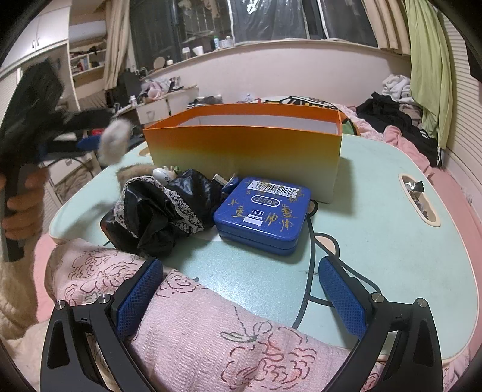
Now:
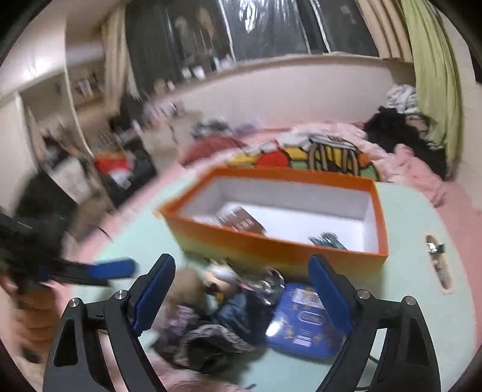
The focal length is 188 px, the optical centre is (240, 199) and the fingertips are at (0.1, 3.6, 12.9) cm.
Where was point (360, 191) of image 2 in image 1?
[325, 121]
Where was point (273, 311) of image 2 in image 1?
[227, 195]
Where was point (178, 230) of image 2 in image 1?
[155, 143]
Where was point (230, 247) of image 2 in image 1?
[199, 149]
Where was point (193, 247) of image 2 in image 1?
[167, 159]
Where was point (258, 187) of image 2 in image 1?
[233, 120]
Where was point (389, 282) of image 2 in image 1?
[360, 197]
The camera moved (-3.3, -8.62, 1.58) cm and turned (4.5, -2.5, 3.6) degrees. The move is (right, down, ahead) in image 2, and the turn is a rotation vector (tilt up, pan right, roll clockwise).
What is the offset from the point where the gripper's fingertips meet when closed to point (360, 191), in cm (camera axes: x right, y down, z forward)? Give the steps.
Match in image 1: (325, 121)
Lens distortion: too large to triangulate
Depth: about 20.3 cm
Right of the camera: about 15.2 cm
Down from the camera: about -1.1 cm
From the fingertips = (right, down, depth) - fingertips = (15.2, -1.1, 20.3) - (0.1, 3.6, 12.9) = (15.1, -4.7, 7.4) cm
If I closed now, would that point be between the fingertips? no
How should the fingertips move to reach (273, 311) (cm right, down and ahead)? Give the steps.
Match in image 1: (227, 195)
Lens distortion: too large to triangulate
Depth: about 13.8 cm
Right of the camera: about 2.9 cm
Down from the camera: about 9.5 cm
From the fingertips = (right, down, depth) - fingertips = (2.9, 9.5, 13.8) - (0.1, 3.6, 12.9) = (2.8, 5.9, 0.9) cm
If I closed now, would that point be between the fingertips? no
